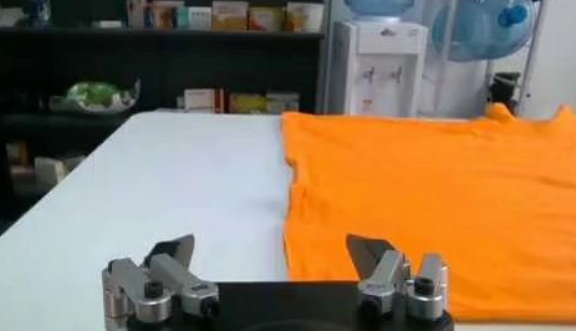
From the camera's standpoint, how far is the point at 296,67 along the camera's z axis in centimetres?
190.6

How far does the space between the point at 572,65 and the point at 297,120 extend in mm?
1997

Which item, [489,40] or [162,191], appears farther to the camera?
[489,40]

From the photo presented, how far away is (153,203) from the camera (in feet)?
1.288

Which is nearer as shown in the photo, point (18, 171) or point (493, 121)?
point (493, 121)

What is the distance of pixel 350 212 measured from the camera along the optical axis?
1.286 ft

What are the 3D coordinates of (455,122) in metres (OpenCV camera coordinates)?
(0.263, -0.068, 0.661)

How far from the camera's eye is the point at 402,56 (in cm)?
158.3

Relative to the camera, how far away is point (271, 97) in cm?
187.4

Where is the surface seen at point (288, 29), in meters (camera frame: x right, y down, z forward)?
(-0.002, -0.582, 1.729)

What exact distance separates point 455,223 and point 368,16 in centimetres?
139.5

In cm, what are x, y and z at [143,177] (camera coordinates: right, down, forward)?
(-16.2, 1.3, 44.8)

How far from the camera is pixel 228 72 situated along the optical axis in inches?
74.70

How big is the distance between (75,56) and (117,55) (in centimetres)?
20.3

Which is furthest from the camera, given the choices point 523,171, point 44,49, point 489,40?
point 44,49

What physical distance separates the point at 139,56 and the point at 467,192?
173.7 centimetres

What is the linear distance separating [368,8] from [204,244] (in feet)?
4.854

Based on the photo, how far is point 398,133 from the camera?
61.6 centimetres

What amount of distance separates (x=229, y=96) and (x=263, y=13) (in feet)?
1.354

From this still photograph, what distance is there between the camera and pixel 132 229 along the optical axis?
1.145 feet

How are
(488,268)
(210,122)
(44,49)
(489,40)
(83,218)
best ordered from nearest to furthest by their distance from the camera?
(488,268) → (83,218) → (210,122) → (489,40) → (44,49)

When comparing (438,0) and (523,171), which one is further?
(438,0)

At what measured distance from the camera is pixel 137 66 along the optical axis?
6.108 feet
